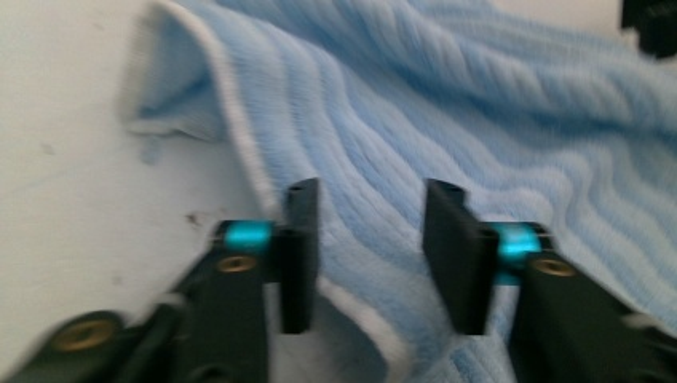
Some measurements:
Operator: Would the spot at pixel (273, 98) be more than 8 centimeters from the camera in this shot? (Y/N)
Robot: Y
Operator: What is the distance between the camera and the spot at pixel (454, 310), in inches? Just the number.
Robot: 3.0
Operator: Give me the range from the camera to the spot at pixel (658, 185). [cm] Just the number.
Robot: 15.1
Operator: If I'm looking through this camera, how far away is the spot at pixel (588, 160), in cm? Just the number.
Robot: 14.7
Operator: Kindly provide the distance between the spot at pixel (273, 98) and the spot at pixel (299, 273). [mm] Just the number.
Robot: 64
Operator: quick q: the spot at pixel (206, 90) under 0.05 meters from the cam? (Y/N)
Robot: N
